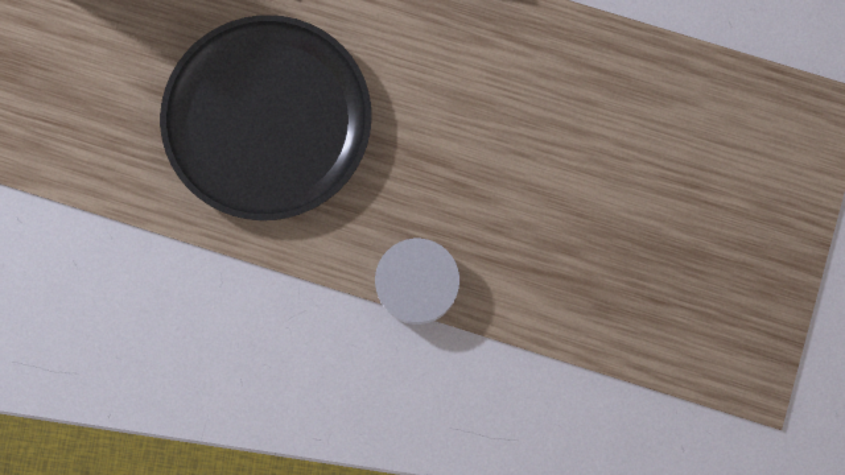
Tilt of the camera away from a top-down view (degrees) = 9
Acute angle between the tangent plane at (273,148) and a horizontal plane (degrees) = 0
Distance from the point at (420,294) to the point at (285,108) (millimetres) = 157
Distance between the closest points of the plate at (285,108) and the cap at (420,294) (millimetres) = 51
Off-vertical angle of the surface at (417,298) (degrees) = 90
